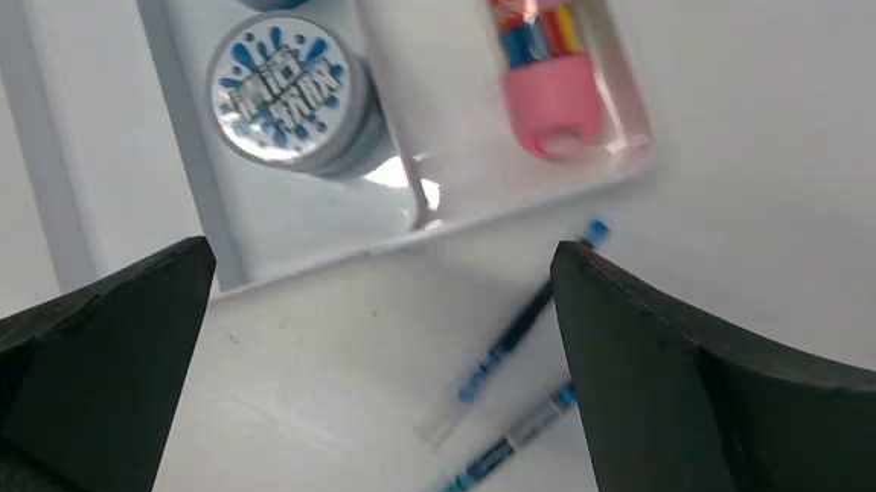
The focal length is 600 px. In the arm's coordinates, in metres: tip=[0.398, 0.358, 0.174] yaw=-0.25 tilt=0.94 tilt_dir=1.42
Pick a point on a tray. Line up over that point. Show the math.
Tray: pixel (38, 47)
Going straight down, the gripper lands at: (429, 237)
Error right in the picture ≈ -0.217 m
Error up in the picture ≈ 0.102 m
Picture right, in the arm's axes = (cos(yaw), sin(yaw)) = (cos(-0.25), sin(-0.25)) = (0.969, -0.247)
Picture up, in the arm's axes = (-sin(yaw), cos(yaw)) = (0.247, 0.969)
Move = error right × picture right + error up × picture up = -0.217 × (0.969, -0.247) + 0.102 × (0.247, 0.969) = (-0.185, 0.152) m
New position = tip + move = (0.398, 0.358) + (-0.185, 0.152) = (0.213, 0.510) m
Length of the move = √((-0.185)² + 0.152²) = 0.239 m
Lined up before the move (within 0.02 m)? 0.239 ≥ 0.02, so no
